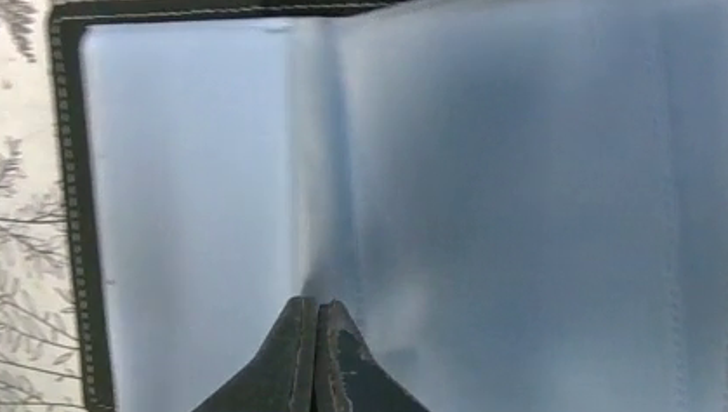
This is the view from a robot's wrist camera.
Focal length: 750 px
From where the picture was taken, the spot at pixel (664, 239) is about 5.2 in away.
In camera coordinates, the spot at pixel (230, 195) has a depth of 6.6 in.
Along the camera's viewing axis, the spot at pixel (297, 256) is 6.4 in out.
